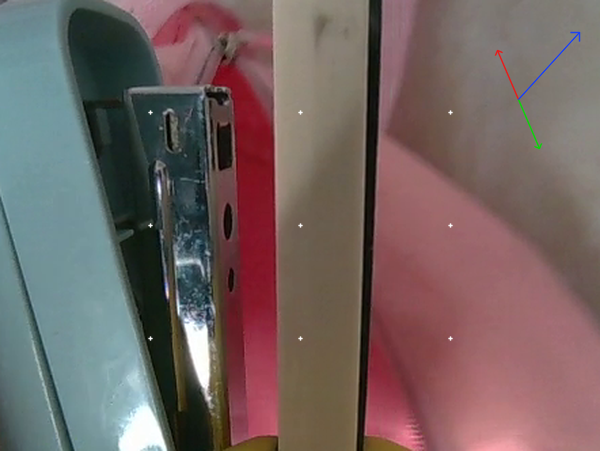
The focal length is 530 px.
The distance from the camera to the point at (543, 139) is 18.1 centimeters.
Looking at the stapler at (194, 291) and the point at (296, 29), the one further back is the stapler at (194, 291).
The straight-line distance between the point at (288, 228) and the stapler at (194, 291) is 3.5 centimeters.
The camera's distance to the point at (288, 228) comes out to 7.1 centimeters.
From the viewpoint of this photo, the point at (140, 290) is 10.2 centimeters away.
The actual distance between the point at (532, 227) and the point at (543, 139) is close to 3.0 centimeters.
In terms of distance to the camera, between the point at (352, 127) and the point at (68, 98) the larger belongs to the point at (68, 98).
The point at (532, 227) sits 18.4 centimeters from the camera.
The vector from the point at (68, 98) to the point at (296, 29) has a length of 4.4 centimeters.
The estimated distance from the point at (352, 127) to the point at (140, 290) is 5.7 centimeters.
